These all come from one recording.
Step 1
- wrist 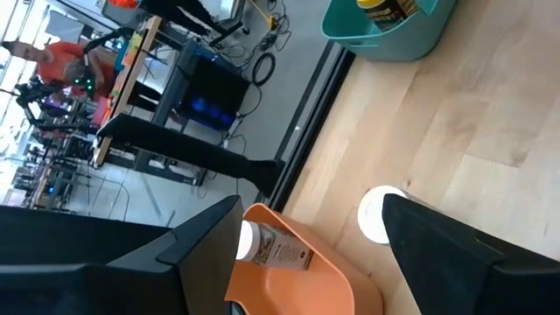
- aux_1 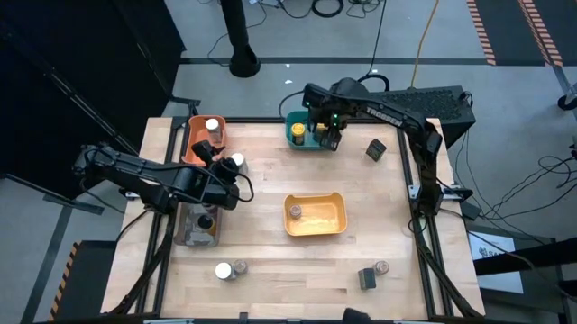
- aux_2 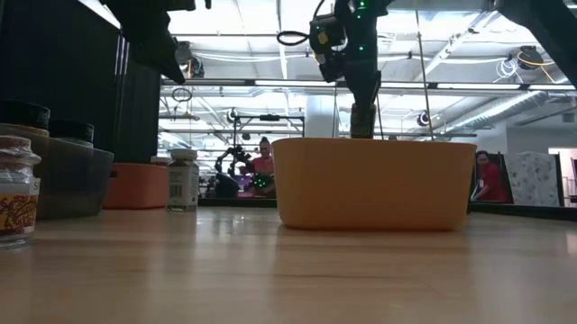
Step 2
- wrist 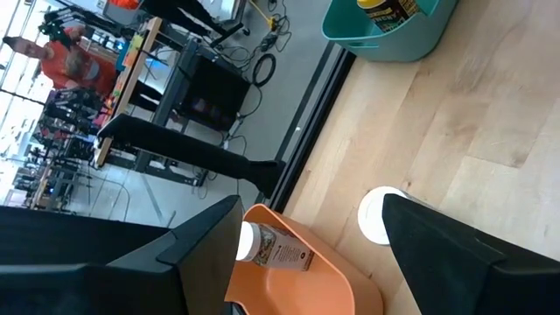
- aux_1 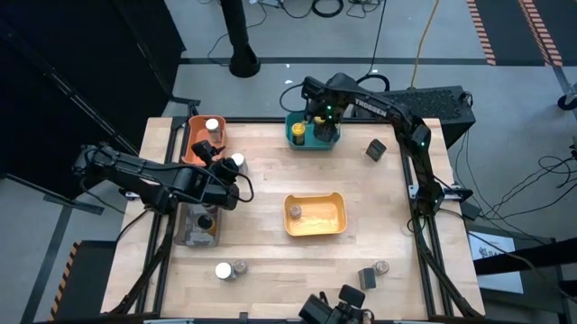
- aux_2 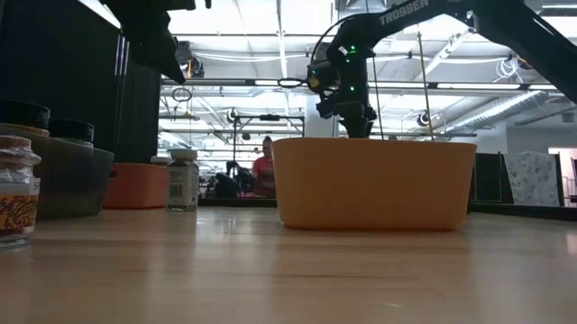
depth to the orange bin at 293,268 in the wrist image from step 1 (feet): 1.2
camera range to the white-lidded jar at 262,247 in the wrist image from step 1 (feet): 1.1
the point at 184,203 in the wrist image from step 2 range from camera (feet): 9.3
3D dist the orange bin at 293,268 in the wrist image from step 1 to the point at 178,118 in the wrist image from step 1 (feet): 8.6
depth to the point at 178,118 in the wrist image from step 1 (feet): 9.0
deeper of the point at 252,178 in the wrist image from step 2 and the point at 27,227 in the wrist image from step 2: point at 252,178 in the wrist image from step 2
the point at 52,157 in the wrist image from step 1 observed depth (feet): 12.6
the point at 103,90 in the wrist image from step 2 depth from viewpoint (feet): 9.2
